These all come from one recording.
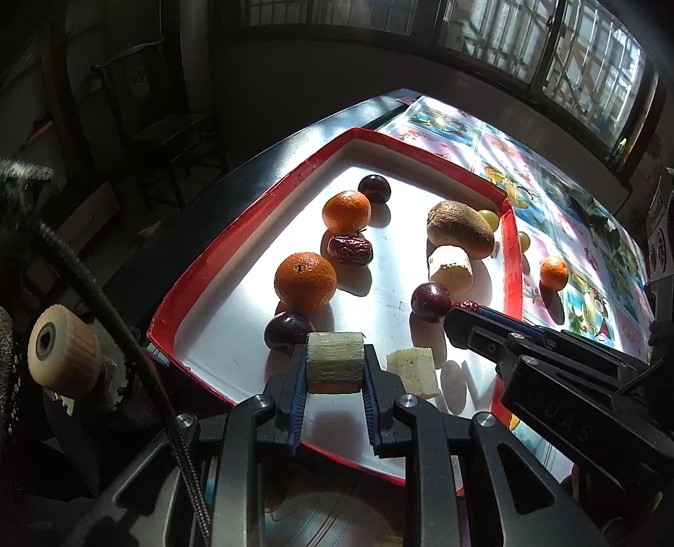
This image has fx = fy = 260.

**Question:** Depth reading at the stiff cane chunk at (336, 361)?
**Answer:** 10.5 cm

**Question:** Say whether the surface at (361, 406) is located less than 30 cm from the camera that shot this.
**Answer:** yes

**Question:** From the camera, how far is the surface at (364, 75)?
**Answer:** 101.7 cm

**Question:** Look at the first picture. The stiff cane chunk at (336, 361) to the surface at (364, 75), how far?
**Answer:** 145.3 cm

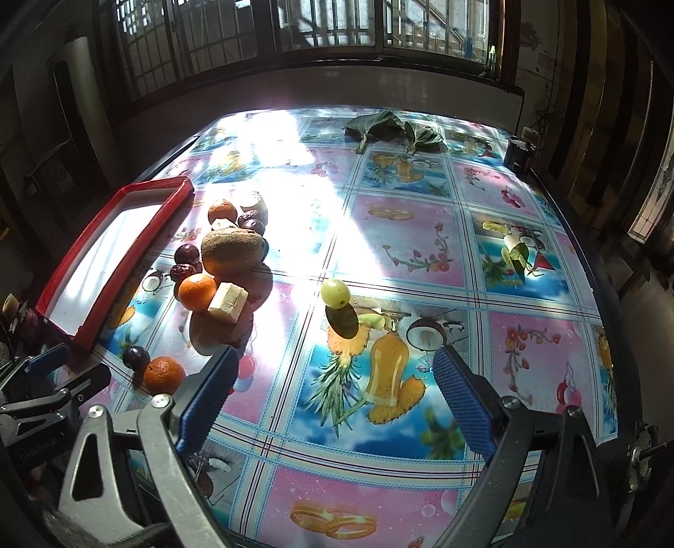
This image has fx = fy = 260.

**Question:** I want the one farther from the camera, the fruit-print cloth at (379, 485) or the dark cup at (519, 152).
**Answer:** the dark cup

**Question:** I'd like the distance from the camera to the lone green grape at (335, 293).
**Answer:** 20.4 cm

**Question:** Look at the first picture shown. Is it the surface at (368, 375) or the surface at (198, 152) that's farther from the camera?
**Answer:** the surface at (198, 152)

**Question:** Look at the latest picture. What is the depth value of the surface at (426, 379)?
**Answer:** 17.2 cm

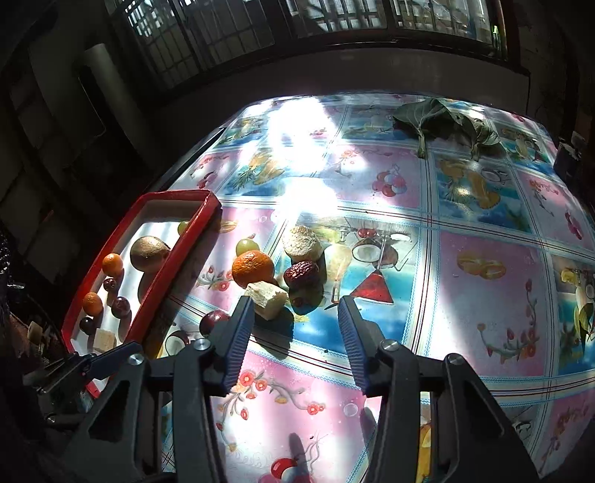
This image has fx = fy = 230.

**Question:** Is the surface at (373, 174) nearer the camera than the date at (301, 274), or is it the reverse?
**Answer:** the date at (301, 274)

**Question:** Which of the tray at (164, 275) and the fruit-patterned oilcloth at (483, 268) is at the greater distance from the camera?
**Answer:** the tray

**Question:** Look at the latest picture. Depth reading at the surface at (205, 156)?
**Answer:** 44.5 cm

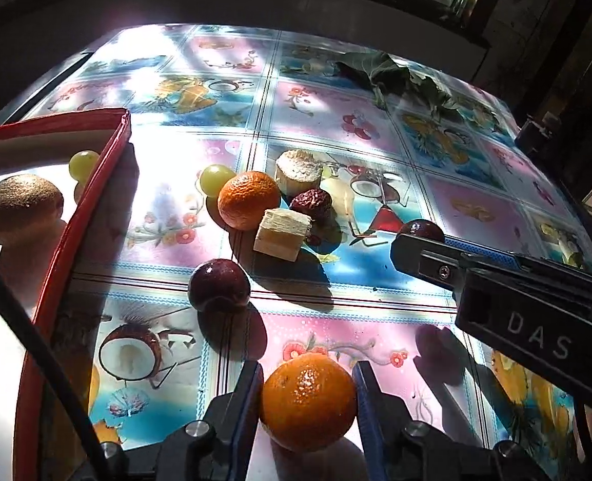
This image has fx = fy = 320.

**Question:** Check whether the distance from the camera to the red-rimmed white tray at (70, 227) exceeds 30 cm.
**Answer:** no

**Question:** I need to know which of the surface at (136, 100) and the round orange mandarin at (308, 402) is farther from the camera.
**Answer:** the surface at (136, 100)

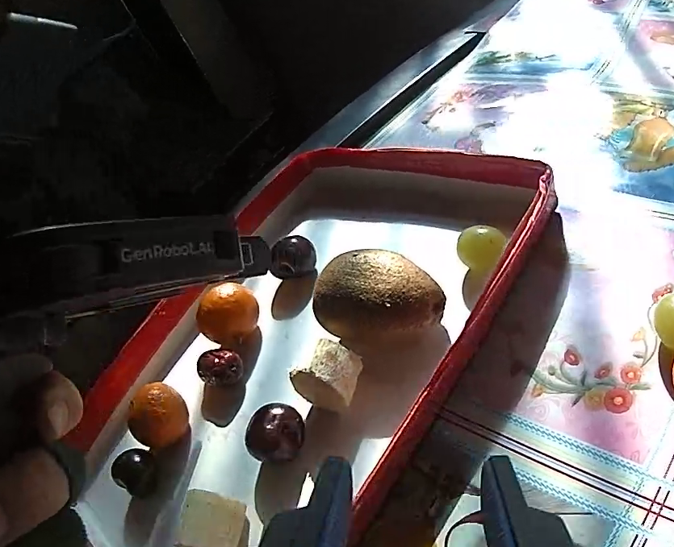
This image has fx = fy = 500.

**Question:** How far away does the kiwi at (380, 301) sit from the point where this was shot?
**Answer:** 21.4 cm

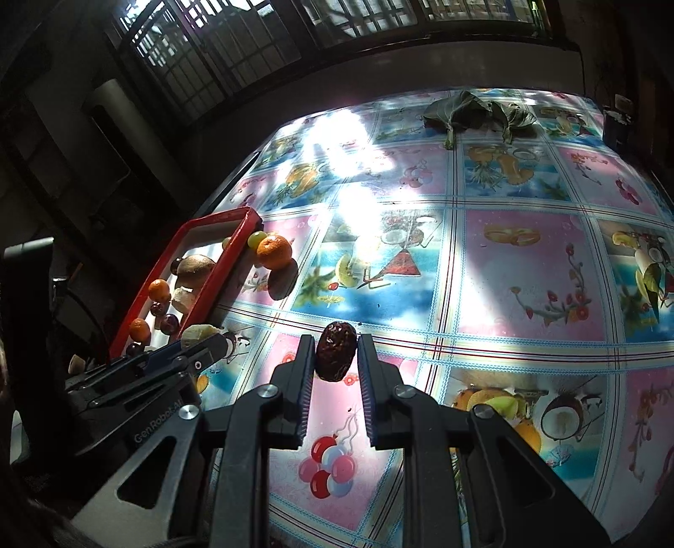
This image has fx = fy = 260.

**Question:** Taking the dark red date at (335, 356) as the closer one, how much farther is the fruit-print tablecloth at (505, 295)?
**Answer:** 4.4 cm

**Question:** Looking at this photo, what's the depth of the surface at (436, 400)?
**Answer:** 14.1 cm

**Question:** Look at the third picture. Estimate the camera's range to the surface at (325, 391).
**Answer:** 13.4 cm

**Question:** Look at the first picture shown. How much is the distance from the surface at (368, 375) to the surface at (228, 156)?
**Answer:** 184.2 cm

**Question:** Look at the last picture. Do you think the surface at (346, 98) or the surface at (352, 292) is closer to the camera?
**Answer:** the surface at (352, 292)

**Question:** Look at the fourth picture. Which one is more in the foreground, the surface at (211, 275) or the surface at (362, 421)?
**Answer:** the surface at (362, 421)

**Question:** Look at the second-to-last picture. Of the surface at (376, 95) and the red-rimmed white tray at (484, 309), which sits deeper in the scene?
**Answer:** the surface at (376, 95)

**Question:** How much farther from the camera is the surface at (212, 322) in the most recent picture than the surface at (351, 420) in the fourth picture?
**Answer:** 17.5 cm

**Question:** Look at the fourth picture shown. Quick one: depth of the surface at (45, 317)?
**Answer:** 11.1 cm

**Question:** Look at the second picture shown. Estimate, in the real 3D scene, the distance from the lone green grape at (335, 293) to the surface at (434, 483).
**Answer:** 16.2 cm

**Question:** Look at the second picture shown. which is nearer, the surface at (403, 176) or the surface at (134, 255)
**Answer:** the surface at (134, 255)

